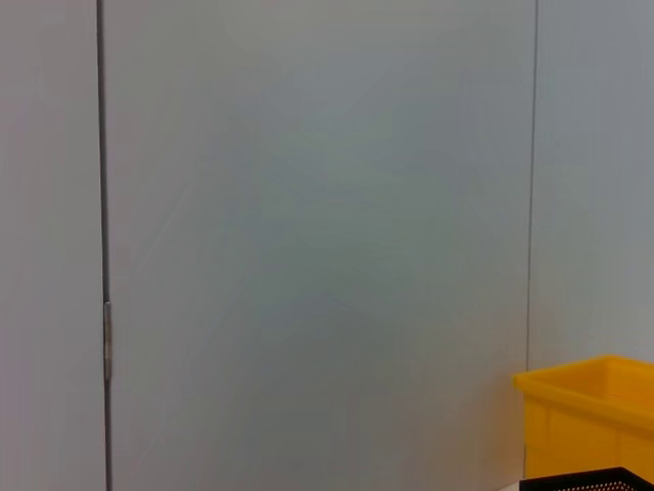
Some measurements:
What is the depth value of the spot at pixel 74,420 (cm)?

About 35.8 cm.

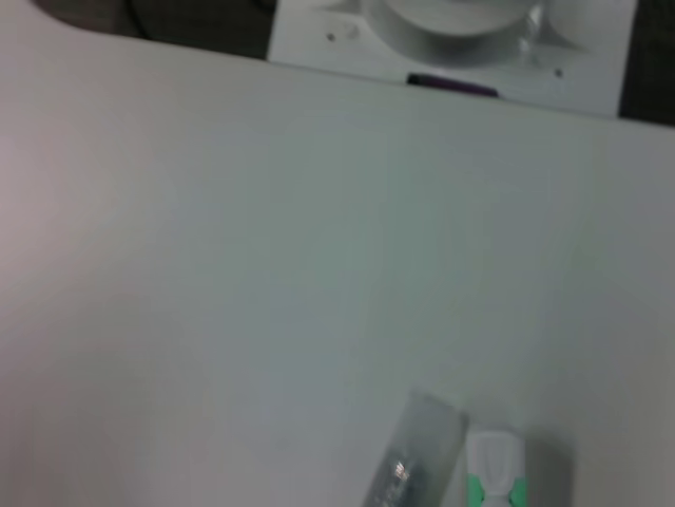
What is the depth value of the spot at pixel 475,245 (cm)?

About 20.9 cm.

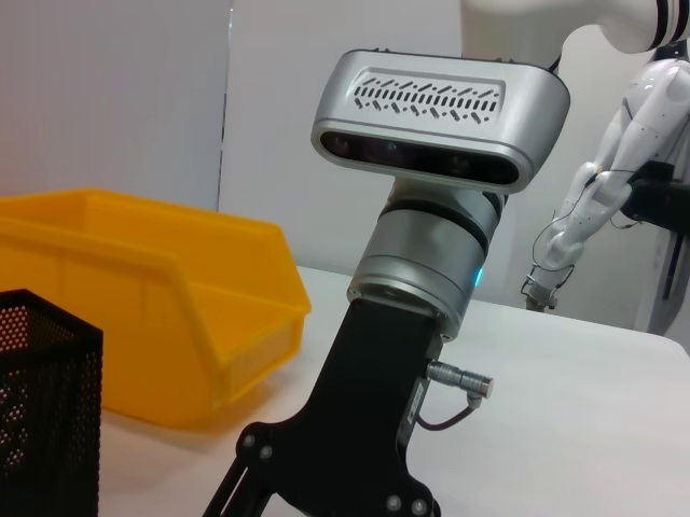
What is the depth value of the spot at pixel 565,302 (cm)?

About 232.9 cm.

